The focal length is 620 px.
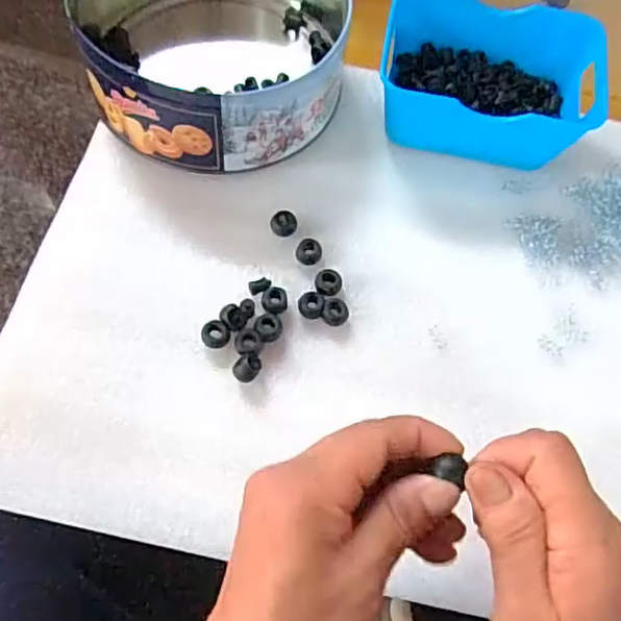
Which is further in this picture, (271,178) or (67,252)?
(271,178)

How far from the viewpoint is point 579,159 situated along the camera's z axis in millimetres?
469

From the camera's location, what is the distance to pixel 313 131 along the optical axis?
17.84 inches

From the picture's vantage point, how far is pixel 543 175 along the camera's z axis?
0.46 meters

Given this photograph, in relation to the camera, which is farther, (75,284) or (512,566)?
(75,284)

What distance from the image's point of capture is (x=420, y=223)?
44.0cm

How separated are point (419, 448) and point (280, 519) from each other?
0.205ft

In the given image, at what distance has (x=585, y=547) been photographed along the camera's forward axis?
0.723ft

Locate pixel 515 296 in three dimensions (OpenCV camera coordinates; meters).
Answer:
(0.138, -0.010, 0.419)

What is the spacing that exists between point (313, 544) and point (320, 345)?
0.19m

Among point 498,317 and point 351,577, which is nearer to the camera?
point 351,577

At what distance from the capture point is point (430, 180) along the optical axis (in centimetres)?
45.8

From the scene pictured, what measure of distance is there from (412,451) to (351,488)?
29 millimetres

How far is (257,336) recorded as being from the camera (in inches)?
15.35

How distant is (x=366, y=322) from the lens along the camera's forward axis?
40.8cm

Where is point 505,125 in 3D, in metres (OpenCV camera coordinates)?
(0.128, -0.121, 0.405)

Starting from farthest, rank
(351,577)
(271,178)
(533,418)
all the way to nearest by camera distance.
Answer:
(271,178) > (533,418) > (351,577)

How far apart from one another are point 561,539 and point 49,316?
30.7 cm

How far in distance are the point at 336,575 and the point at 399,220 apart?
0.909ft

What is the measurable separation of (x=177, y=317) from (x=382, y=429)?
0.20 metres

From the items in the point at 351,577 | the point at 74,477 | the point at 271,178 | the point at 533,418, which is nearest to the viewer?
the point at 351,577

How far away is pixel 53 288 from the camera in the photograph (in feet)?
1.28

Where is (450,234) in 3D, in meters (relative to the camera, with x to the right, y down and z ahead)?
(0.098, -0.053, 0.436)
